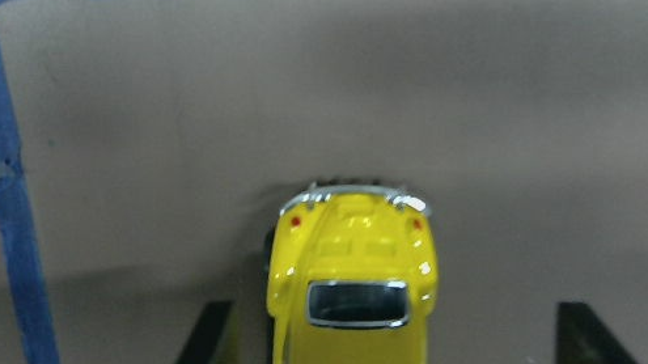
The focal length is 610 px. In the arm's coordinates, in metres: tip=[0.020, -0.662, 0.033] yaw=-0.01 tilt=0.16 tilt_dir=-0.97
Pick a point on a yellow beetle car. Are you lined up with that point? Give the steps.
Yellow beetle car: at (351, 287)
Spot straight below the gripper: (391, 320)
Error right in the picture ≈ -0.010 m
Error up in the picture ≈ 0.010 m
Picture right, in the arm's axes = (cos(yaw), sin(yaw)) = (cos(-0.01), sin(-0.01)) = (1.000, -0.010)
Picture up, in the arm's axes = (-sin(yaw), cos(yaw)) = (0.010, 1.000)
Move = error right × picture right + error up × picture up = -0.010 × (1.000, -0.010) + 0.010 × (0.010, 1.000) = (-0.010, 0.010) m
New position = tip + move = (0.020, -0.662) + (-0.010, 0.010) = (0.010, -0.652) m
Distance to move = √((-0.010)² + 0.010²) = 0.014 m
Lined up (within 0.02 m)? 0.014 < 0.02, so yes
